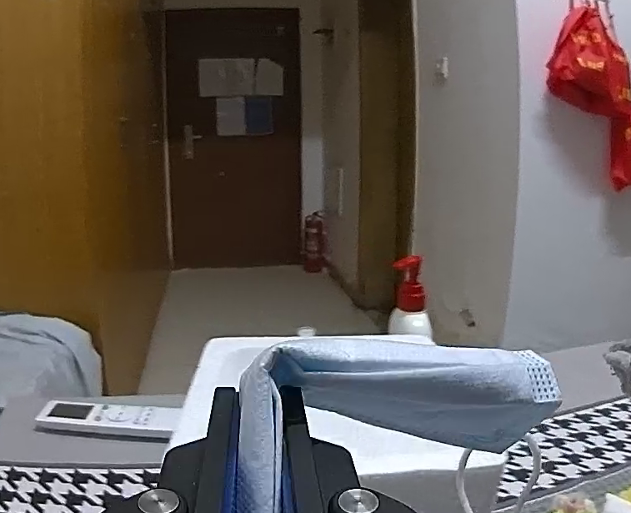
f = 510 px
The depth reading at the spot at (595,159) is 1.51 meters.
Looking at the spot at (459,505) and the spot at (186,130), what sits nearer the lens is the spot at (459,505).
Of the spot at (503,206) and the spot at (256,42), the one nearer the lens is the spot at (503,206).
